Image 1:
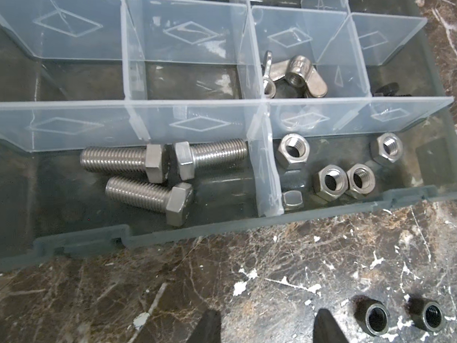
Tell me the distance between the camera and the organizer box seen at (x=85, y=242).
0.129 m

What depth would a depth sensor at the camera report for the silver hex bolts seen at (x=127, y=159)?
0.172 m

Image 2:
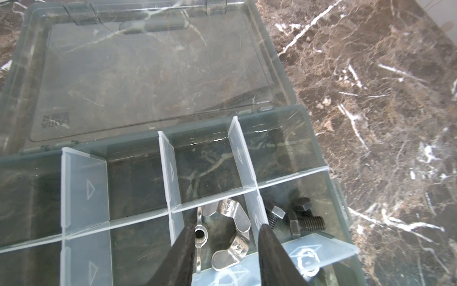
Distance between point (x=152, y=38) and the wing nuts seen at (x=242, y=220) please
0.254 m

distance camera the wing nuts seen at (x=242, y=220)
0.167 m

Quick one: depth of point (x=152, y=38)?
0.228 m

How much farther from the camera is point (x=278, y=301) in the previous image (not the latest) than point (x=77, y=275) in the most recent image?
0.058 m

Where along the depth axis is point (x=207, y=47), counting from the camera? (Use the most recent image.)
0.235 m

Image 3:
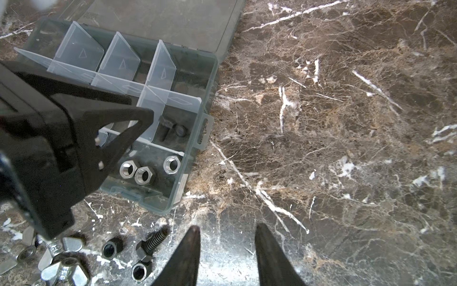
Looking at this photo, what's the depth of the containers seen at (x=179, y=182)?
0.185 m

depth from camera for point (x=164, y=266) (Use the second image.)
0.064 m

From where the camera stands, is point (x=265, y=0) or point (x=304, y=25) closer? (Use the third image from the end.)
Point (x=304, y=25)

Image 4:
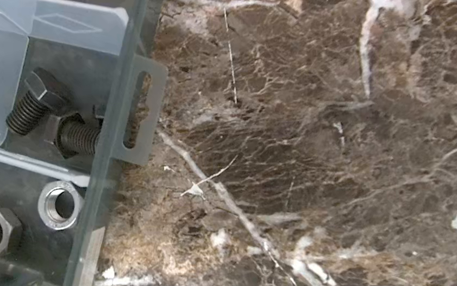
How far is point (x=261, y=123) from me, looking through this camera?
0.197 m

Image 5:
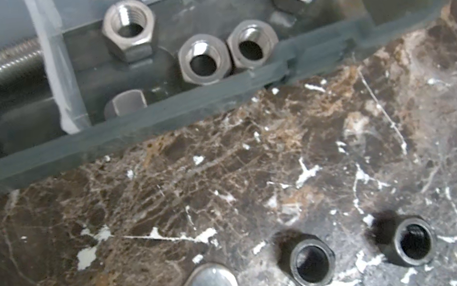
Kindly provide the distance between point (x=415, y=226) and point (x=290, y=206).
0.057 m

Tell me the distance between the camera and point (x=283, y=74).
0.131 m

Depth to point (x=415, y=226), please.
0.170 m

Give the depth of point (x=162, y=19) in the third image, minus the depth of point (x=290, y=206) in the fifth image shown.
0.126 m

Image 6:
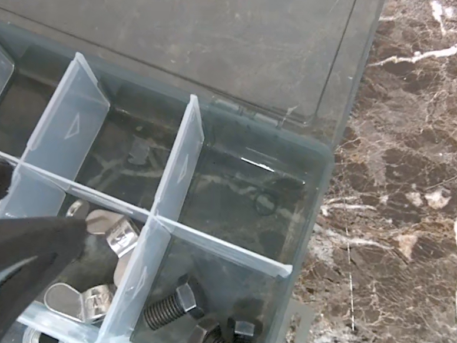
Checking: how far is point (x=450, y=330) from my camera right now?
0.226 m

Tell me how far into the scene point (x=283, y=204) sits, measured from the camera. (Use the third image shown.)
0.215 m

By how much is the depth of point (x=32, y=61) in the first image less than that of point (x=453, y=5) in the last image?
0.098 m

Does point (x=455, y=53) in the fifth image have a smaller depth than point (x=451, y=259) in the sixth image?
Yes

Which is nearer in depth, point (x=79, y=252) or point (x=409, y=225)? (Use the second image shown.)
Point (x=79, y=252)

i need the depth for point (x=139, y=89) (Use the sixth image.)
0.237 m

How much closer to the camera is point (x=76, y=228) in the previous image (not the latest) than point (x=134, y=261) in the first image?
0.027 m

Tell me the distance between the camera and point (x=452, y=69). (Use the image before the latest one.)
0.200 m

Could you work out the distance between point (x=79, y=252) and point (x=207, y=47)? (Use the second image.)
0.251 m

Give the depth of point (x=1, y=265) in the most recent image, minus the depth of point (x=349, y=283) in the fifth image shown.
-0.058 m

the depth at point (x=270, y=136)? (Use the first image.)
0.143 m

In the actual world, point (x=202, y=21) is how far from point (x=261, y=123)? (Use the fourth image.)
0.061 m

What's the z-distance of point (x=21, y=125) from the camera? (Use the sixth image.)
0.274 m

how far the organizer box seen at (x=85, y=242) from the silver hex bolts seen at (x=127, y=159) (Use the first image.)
0.058 m

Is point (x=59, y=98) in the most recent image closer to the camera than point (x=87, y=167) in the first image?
No

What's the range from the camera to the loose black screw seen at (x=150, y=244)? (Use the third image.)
0.203 m

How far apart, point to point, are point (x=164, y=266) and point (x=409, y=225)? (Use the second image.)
0.295 m

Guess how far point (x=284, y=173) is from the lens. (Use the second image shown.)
0.200 m

